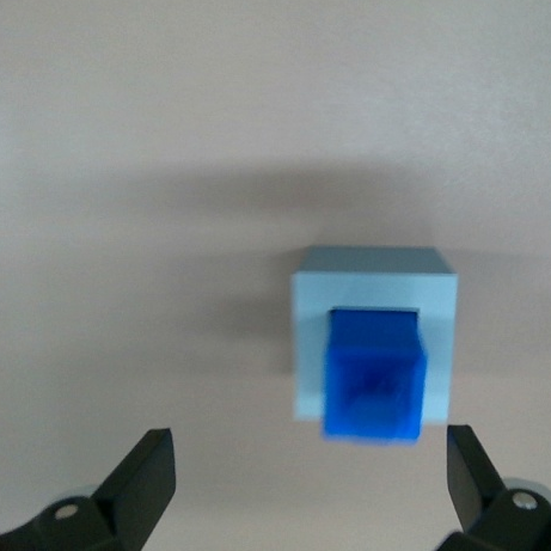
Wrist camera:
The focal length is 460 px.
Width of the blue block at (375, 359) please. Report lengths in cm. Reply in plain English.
I'd put it at 4.5 cm.
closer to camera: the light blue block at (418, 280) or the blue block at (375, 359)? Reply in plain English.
The blue block is in front.
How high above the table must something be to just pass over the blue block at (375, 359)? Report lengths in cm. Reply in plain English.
It reaches 13.6 cm.
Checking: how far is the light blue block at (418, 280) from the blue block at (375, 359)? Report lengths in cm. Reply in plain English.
About 6.3 cm.
